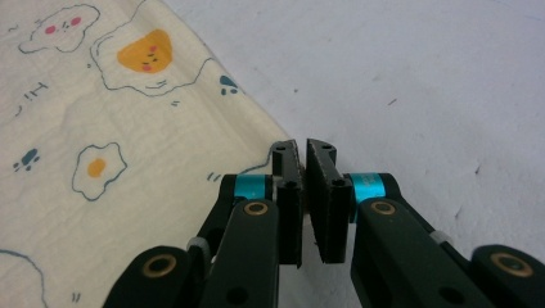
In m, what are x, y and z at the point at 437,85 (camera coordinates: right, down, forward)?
(0.073, -0.030, 0.122)

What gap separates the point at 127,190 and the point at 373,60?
5.24 inches

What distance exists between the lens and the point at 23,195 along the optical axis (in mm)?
145

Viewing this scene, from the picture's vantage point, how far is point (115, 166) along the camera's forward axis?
0.140 m

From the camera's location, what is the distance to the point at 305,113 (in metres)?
0.130

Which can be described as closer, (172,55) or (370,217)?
(370,217)

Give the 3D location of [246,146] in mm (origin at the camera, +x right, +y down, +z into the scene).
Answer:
(-12, -3, 129)

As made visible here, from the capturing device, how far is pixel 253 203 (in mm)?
72

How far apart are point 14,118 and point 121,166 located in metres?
0.097

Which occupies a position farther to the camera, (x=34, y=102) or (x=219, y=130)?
(x=34, y=102)

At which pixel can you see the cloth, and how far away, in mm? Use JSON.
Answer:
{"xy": [97, 128], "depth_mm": 154}

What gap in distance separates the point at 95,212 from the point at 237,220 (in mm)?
101

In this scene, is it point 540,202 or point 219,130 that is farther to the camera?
point 219,130

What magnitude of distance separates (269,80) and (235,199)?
8.1cm

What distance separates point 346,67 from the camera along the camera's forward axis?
136mm

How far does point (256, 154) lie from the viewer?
125 mm

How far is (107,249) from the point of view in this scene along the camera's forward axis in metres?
0.121

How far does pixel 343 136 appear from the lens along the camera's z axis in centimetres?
12.1
